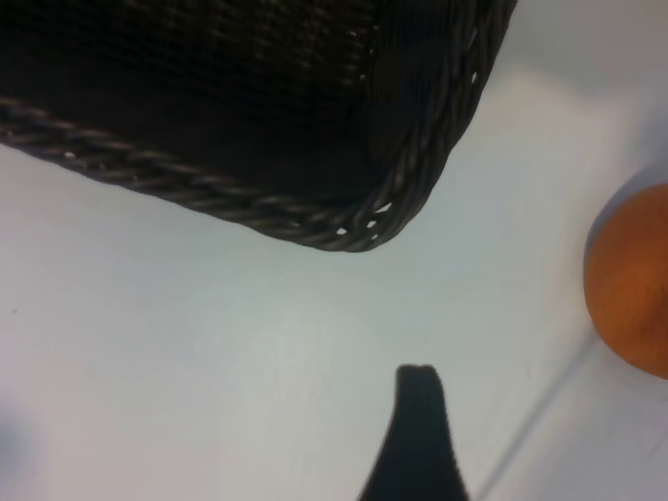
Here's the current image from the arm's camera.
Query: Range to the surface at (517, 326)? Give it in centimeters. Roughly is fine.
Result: 26
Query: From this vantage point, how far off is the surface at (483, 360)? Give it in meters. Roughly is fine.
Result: 0.26
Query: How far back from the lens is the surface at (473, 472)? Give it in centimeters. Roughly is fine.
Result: 27
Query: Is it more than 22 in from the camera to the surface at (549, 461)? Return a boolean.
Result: false
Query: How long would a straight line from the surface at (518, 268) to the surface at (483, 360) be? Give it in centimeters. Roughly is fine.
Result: 5
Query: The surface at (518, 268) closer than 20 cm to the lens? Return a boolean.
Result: false
